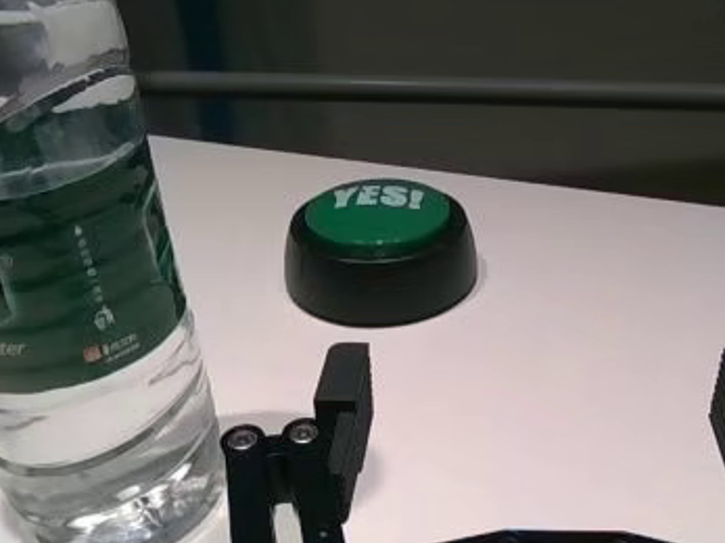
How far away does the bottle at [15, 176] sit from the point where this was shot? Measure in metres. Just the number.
0.194
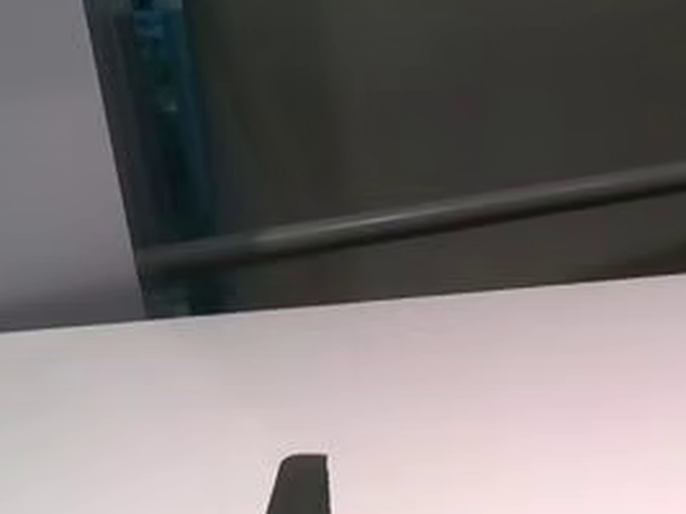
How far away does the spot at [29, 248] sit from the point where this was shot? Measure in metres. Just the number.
0.536
